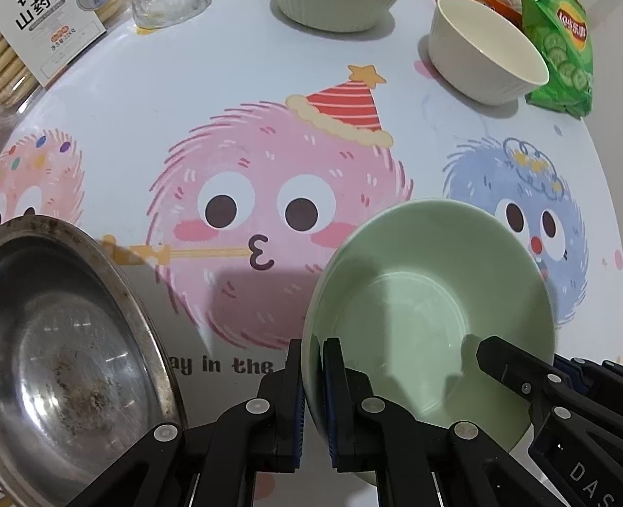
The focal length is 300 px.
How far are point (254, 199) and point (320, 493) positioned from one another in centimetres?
17.9

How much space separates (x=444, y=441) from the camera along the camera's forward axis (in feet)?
0.20

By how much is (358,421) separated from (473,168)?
0.20m

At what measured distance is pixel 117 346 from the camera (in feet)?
0.45

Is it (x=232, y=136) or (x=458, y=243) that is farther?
(x=232, y=136)

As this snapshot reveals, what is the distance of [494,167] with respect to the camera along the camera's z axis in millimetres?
196

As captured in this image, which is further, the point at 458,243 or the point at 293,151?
the point at 293,151

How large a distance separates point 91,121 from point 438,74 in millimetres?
284

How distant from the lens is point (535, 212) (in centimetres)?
19.3

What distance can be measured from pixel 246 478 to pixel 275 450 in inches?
0.48

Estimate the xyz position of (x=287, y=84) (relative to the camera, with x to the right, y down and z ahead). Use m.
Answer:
(-0.017, -0.120, 0.187)

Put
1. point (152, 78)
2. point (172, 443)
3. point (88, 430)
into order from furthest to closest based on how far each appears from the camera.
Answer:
1. point (152, 78)
2. point (88, 430)
3. point (172, 443)

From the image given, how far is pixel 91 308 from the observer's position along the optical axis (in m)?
0.14

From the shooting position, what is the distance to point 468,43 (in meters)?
0.15

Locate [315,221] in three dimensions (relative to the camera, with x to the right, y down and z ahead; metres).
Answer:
(0.002, -0.018, 0.168)

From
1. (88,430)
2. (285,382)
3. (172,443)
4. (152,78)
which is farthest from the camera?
(152,78)

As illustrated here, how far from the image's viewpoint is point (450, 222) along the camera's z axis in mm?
118

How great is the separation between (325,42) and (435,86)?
0.319 ft

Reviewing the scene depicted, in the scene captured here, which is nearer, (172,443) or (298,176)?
(172,443)

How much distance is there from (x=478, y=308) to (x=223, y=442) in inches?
5.47

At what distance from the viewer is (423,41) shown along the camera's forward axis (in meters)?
0.22

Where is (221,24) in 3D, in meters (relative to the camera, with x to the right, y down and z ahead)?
(-0.078, -0.201, 0.197)

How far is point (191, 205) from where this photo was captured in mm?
162
